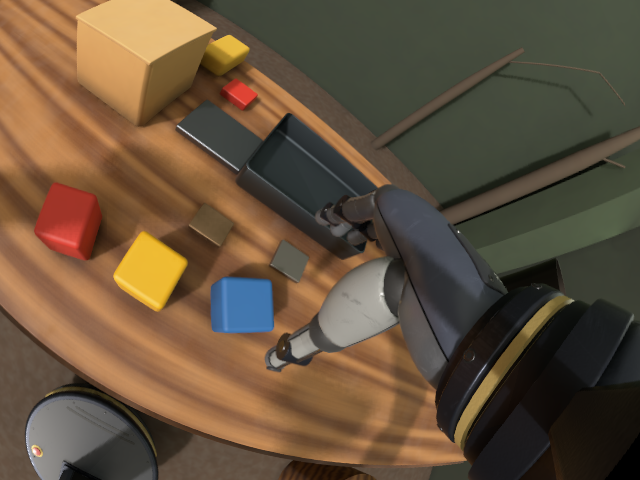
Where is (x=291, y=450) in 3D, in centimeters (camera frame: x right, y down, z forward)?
(-3.9, 29.1, 29.6)

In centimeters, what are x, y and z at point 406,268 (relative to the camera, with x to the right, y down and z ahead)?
(3.1, 1.0, 9.3)

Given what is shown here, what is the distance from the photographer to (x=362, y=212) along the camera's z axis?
0.515ft

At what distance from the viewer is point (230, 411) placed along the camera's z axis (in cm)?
27.4

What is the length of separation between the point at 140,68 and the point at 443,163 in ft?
8.926

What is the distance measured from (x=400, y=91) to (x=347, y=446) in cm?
240.9

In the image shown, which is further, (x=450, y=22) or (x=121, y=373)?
(x=450, y=22)

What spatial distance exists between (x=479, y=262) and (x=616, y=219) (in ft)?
8.933

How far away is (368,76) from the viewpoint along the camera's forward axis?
6.577 ft

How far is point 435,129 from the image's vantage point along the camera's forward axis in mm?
2193

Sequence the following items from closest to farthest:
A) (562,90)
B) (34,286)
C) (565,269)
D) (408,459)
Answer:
(34,286)
(408,459)
(562,90)
(565,269)

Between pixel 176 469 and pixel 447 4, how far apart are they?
3189 mm

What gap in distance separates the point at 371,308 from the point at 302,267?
0.970 ft

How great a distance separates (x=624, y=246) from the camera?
127.3 centimetres

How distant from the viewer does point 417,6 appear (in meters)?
1.375

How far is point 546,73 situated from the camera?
132.1 centimetres

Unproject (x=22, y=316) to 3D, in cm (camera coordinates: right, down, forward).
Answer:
(-32.4, 8.3, 15.7)

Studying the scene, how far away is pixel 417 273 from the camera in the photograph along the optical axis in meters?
0.087

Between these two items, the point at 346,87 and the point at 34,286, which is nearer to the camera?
the point at 34,286

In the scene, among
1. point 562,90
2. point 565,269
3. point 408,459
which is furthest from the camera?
point 565,269

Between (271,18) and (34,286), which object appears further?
(271,18)

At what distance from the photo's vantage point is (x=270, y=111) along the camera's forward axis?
458mm

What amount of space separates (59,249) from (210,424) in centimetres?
26.1
